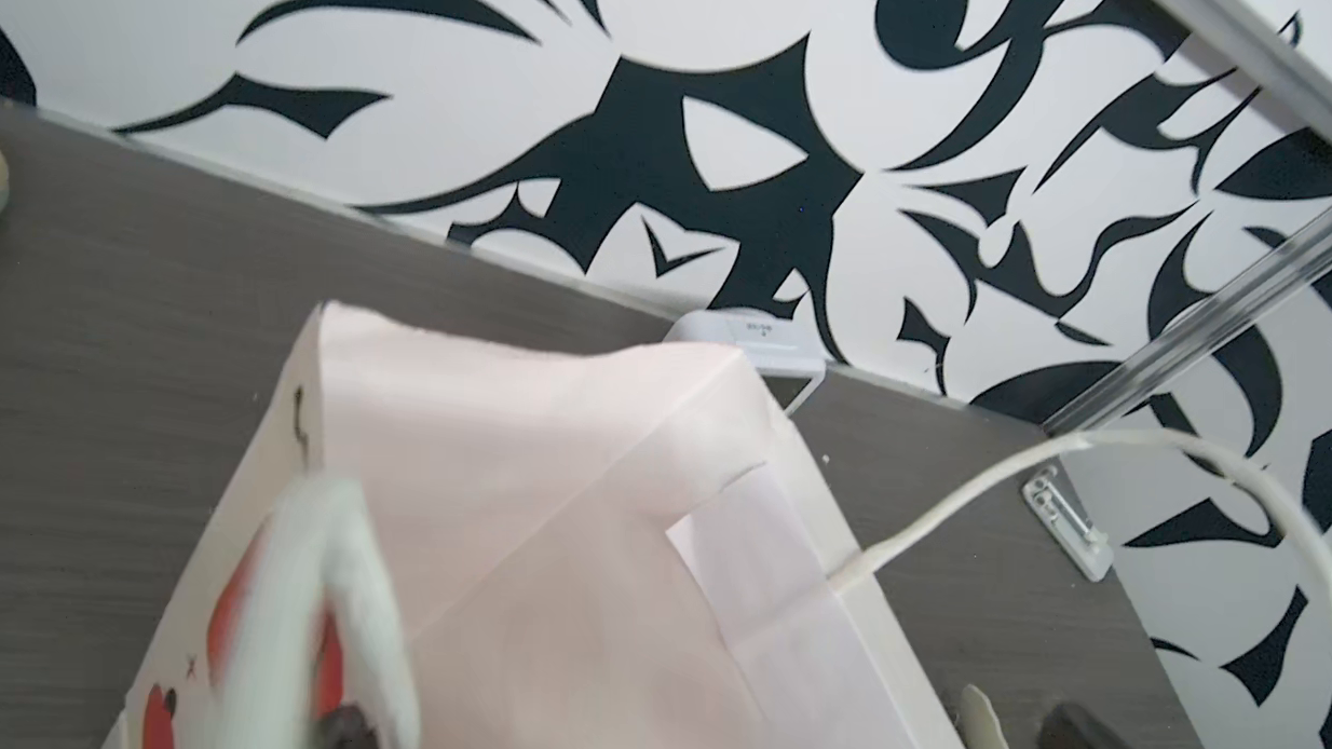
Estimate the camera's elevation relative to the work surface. 395 mm
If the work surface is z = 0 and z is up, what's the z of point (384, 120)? 57 mm
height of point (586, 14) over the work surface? 184 mm
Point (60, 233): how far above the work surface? 0 mm
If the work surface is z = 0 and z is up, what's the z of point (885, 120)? 216 mm
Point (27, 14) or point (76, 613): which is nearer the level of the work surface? point (76, 613)
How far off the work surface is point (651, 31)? 194 mm
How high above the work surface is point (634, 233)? 42 mm
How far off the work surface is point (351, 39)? 103 mm
